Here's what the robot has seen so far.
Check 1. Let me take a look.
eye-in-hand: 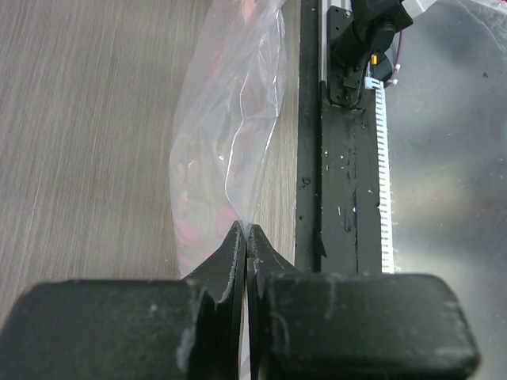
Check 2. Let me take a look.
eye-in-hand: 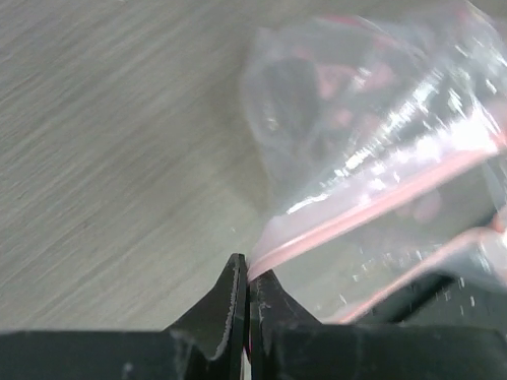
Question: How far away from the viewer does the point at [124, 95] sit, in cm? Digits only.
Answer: 42.1

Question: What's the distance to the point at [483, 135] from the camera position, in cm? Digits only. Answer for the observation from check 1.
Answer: 61.2

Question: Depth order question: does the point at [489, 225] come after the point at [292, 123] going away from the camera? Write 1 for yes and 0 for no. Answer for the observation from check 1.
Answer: 1

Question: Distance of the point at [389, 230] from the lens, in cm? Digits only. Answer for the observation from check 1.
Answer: 49.4

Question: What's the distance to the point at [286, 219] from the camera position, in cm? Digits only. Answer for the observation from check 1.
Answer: 44.7

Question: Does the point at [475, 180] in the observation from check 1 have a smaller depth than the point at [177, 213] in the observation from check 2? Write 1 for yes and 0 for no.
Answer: 0

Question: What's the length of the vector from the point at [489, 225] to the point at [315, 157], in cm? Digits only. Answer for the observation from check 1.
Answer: 36.0

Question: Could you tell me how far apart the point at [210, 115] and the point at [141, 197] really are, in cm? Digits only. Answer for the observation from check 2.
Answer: 11.4

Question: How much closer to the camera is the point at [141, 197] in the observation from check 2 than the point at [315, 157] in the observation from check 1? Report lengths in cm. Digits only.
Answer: 7.1

